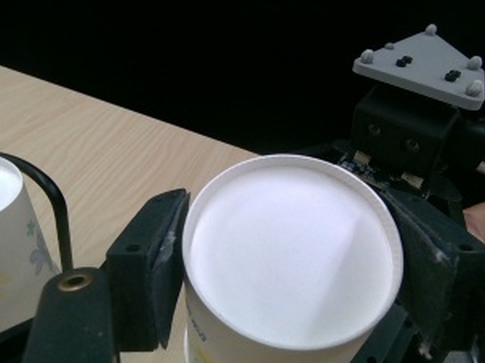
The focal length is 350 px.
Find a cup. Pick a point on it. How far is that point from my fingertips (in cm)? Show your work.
Where the fingertips would meet: pixel (279, 215), depth ≈ 11.4 cm
Cup: pixel (293, 251), depth ≈ 8.1 cm
Ahead = object depth - fingertip depth = 8.1 - 11.4 = -3.3 cm
Right of the fingertips ≈ 0.1 cm
Down from the fingertips ≈ 0.6 cm
Straight-line distance = sqrt(ahead^2 + right^2 + down^2) = sqrt((-3.3)^2 + 0.1^2 + 0.6^2) = 3.4 cm
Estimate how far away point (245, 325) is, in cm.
7.1
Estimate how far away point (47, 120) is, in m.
0.439
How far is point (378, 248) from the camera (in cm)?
8.2
